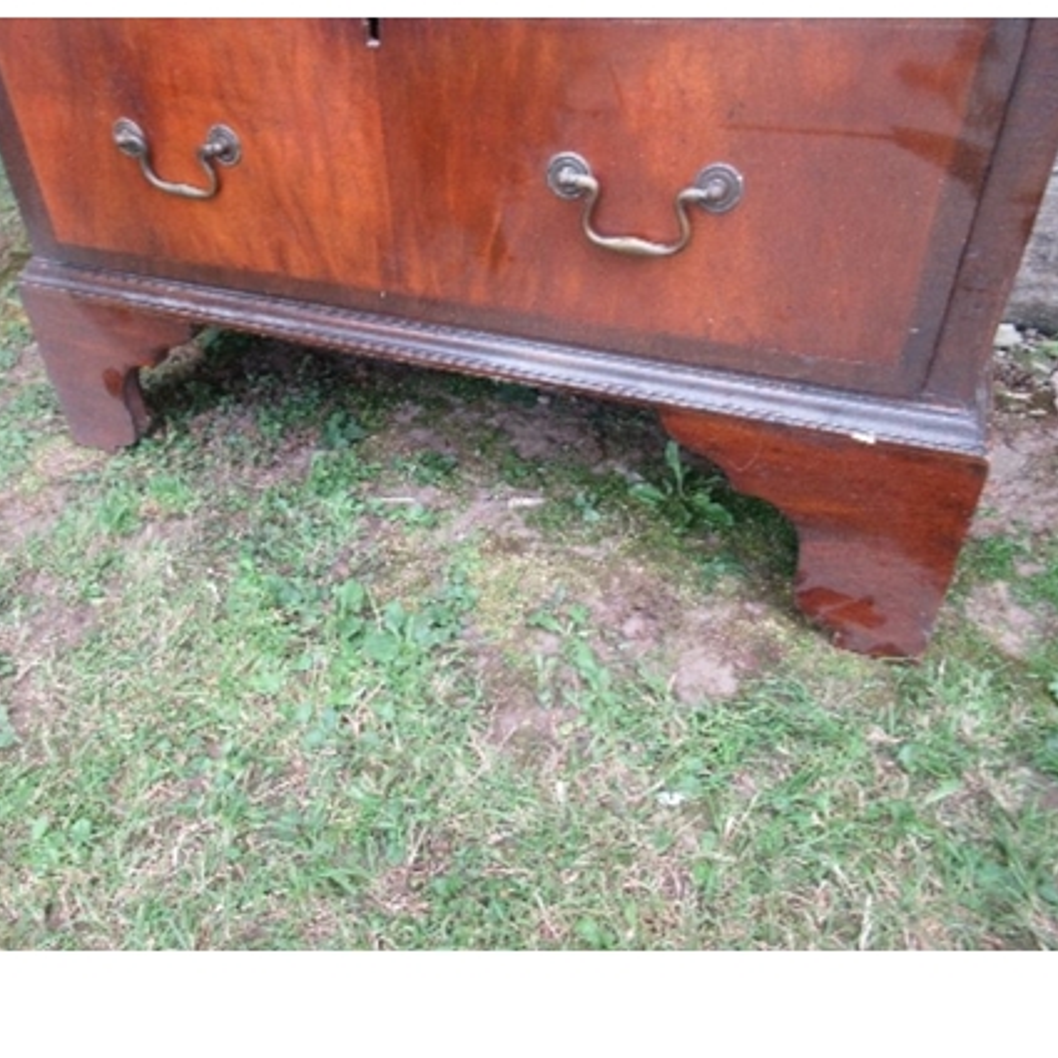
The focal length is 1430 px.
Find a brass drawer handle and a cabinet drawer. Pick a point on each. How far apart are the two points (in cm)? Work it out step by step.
Brass drawer handle: pixel (700, 192), depth ≈ 95.2 cm
Cabinet drawer: pixel (489, 140), depth ≈ 99.9 cm
Offset in the image plane ≈ 14.6 cm
Depth offset = 99.9 - 95.2 = 4.7 cm
Distance = sqrt(offset in the image plane^2 + depth offset^2) = sqrt(14.6^2 + 4.7^2) = 15.3 cm
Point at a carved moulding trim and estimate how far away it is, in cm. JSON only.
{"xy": [531, 357], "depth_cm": 108.0}
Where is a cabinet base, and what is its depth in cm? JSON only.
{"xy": [755, 431], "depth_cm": 104.3}
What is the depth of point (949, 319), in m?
0.947
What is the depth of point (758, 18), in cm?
89.2
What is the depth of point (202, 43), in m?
1.044
